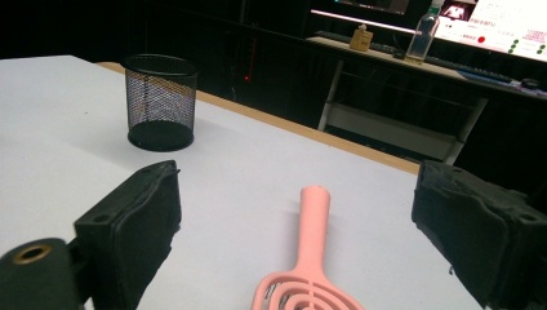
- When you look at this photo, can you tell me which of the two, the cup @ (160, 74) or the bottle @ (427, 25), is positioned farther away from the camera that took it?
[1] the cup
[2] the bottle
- 2
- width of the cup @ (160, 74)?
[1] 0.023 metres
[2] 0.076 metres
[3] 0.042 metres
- 2
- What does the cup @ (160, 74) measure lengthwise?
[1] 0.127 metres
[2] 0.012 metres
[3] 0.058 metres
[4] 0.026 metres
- 1
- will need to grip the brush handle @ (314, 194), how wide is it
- 0.021 metres
